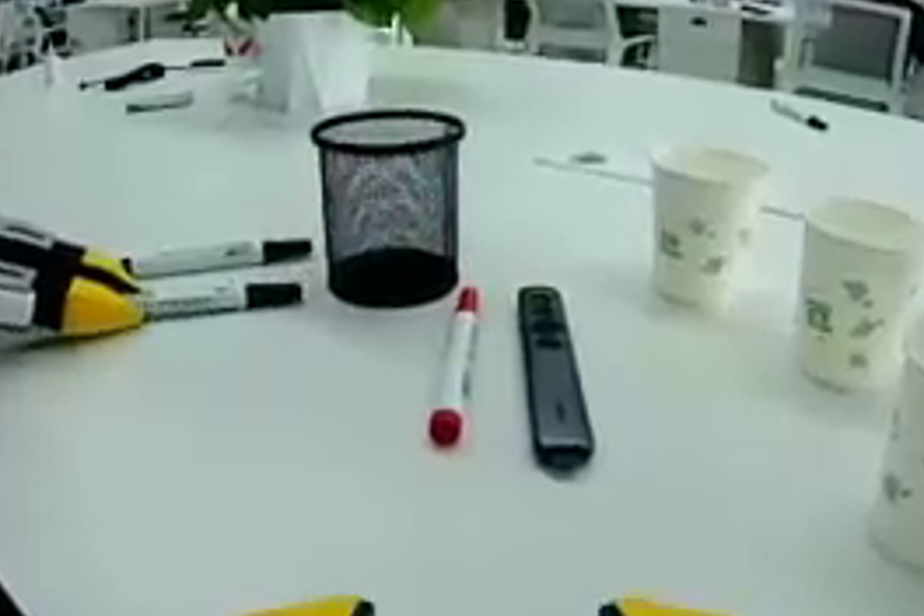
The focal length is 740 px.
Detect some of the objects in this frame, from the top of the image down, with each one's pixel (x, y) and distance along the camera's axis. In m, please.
- black mesh pen holder: [390, 176], 0.395 m
- white paper cup: [705, 201], 0.392 m
- black remote control: [558, 414], 0.310 m
- red marker: [446, 425], 0.307 m

